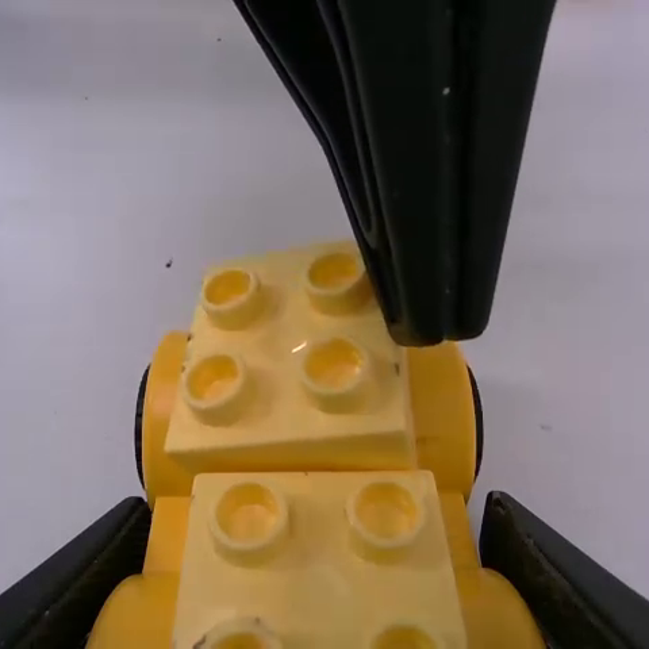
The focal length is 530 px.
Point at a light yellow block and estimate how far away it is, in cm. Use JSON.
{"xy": [302, 560], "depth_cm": 6.3}
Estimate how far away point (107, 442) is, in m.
0.12
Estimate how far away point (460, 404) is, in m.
0.09
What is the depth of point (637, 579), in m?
0.10
